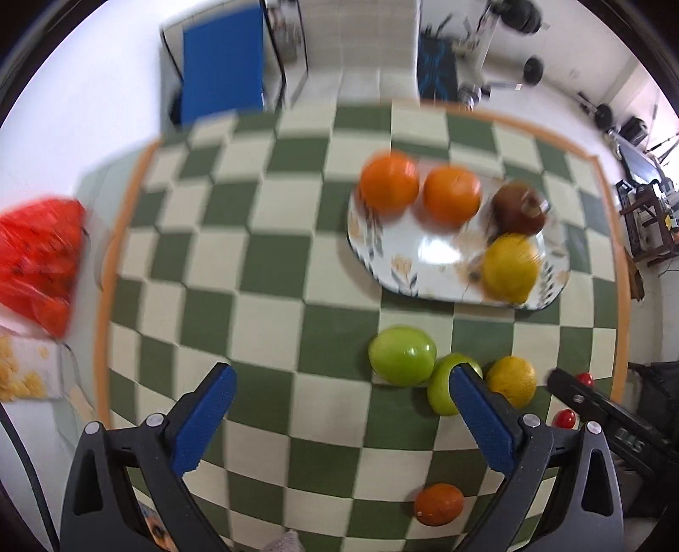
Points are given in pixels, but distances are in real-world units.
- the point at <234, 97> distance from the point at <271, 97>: 6.2 in.
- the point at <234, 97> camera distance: 24.7 in.
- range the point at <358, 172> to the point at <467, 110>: 9.1 in.
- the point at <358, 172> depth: 11.9 in.
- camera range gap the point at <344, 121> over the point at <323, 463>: 2.8 in.
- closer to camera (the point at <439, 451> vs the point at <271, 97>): The point at <439, 451>.
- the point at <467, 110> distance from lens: 12.2 in.
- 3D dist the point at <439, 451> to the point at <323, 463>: 5.2 in.
